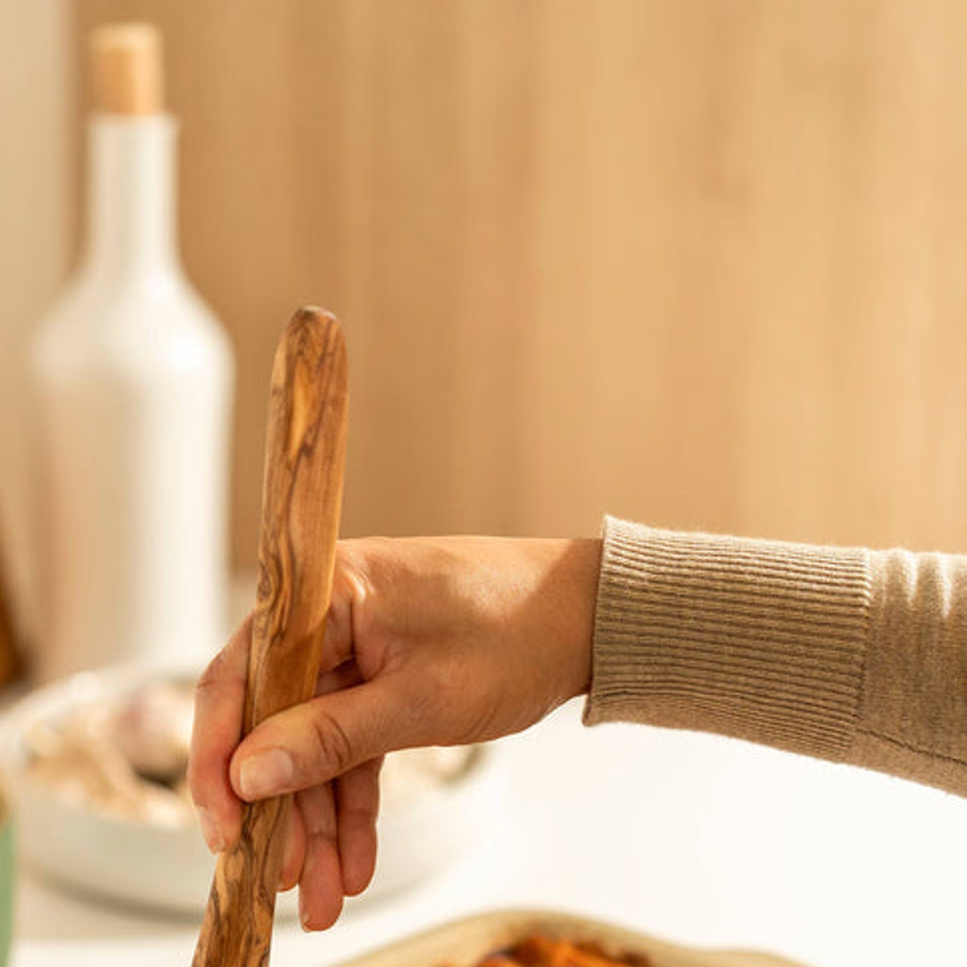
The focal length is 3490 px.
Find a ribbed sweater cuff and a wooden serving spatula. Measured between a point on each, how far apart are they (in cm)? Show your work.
Ribbed sweater cuff: pixel (731, 637), depth ≈ 102.2 cm
Wooden serving spatula: pixel (229, 965), depth ≈ 96.8 cm
Offset in the image plane ≈ 17.4 cm
Depth offset = 102.2 - 96.8 = 5.4 cm
Distance = √(offset in the image plane² + depth offset²) = √(17.4² + 5.4²) = 18.2 cm
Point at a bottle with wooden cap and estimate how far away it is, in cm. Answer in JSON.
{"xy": [133, 401], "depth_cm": 148.5}
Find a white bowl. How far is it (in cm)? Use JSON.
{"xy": [185, 849], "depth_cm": 127.9}
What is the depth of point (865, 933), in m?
1.292
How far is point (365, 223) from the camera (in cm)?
167.3
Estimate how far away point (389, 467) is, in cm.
171.5
